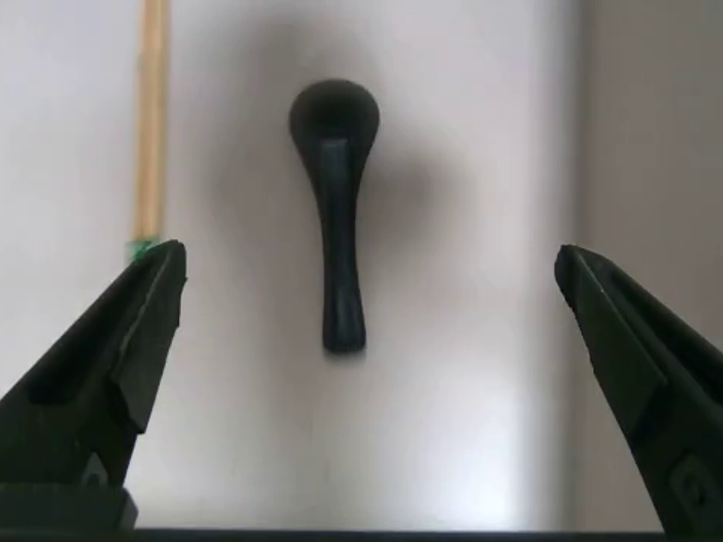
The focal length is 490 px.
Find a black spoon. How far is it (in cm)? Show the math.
Position in the image: (339, 226)
Edge pixels: (334, 80), (334, 353)
Size in pixels = 353 − 80 = 273 px
Actual size ≈ 15.2 cm
Distance = focal length × actual size / size in pixels = 490 × 15.2 / 273 = 27.3 cm
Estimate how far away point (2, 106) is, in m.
0.275
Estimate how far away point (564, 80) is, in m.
0.276
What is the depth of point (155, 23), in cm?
29.6
